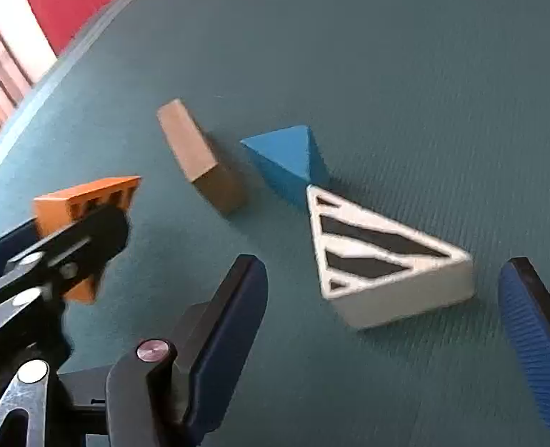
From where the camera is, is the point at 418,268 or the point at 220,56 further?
the point at 220,56

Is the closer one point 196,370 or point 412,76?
point 196,370

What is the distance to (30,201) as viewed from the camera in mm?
268

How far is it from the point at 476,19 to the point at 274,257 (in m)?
0.16

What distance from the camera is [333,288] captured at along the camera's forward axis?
0.12m

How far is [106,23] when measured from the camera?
1.305 ft

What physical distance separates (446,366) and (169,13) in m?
0.34

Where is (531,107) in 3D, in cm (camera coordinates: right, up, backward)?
(10.4, 4.6, -15.4)

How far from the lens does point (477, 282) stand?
0.428 feet

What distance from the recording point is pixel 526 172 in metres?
0.14

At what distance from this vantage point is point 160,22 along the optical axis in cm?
34.0

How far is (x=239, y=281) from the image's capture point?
10.7 cm

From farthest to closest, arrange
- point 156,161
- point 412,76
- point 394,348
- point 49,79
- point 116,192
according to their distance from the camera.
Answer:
point 49,79 > point 156,161 > point 412,76 > point 116,192 > point 394,348

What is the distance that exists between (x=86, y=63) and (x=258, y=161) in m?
0.28

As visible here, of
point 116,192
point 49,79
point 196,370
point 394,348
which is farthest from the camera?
point 49,79

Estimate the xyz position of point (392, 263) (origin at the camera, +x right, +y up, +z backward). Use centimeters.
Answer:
(3.1, -1.1, -11.4)

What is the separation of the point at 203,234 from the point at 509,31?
17.6cm

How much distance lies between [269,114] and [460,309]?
133 mm

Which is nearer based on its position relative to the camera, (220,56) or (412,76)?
(412,76)

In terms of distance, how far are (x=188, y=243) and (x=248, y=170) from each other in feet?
0.14

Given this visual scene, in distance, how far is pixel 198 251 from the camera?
18.5cm

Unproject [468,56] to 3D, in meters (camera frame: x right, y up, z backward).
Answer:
(0.090, 0.078, -0.183)

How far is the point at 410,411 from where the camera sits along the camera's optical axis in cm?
11.9
